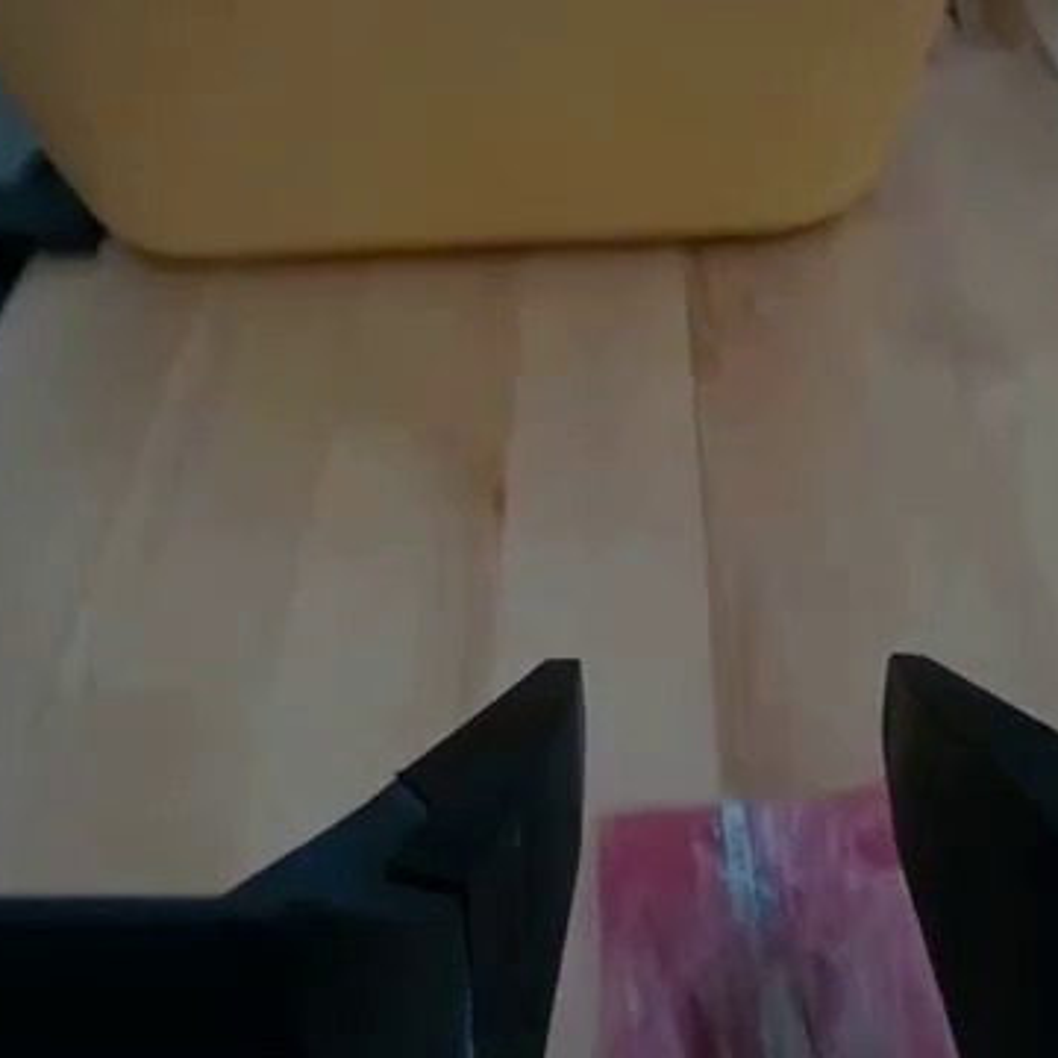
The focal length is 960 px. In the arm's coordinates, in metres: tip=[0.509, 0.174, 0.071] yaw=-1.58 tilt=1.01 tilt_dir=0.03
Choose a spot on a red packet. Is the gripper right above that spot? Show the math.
Red packet: at (762, 930)
Going straight down, the gripper lands at: (705, 894)
Error right in the image ≈ 0.010 m
Error up in the image ≈ -0.006 m
Image right, in the arm's axes = (cos(yaw), sin(yaw)) = (cos(-1.58), sin(-1.58)) = (-0.009, -1.000)
Image up, in the arm's axes = (-sin(yaw), cos(yaw)) = (1.000, -0.009)
Move = error right × image right + error up × image up = 0.010 × (-0.009, -1.000) + (-0.006) × (1.000, -0.009) = (-0.006, -0.010) m
Goal = tip + move = (0.509, 0.174) + (-0.006, -0.010) = (0.503, 0.164) m
Length of the move = √((-0.006)² + (-0.010)²) = 0.012 m
Lined up (within 0.02 m)? 0.012 < 0.02, so yes
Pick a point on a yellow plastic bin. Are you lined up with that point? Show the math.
Yellow plastic bin: at (265, 127)
Going straight down, the gripper lands at: (705, 894)
Error right in the image ≈ -0.100 m
Error up in the image ≈ 0.172 m
Image right, in the arm's axes = (cos(yaw), sin(yaw)) = (cos(-1.58), sin(-1.58)) = (-0.009, -1.000)
Image up, in the arm's axes = (-sin(yaw), cos(yaw)) = (1.000, -0.009)
Move = error right × image right + error up × image up = -0.100 × (-0.009, -1.000) + 0.172 × (1.000, -0.009) = (0.173, 0.098) m
Goal = tip + move = (0.509, 0.174) + (0.173, 0.098) = (0.682, 0.272) m
Length of the move = √(0.173² + 0.098²) = 0.199 m
Lined up (within 0.02 m)? 0.199 ≥ 0.02, so no
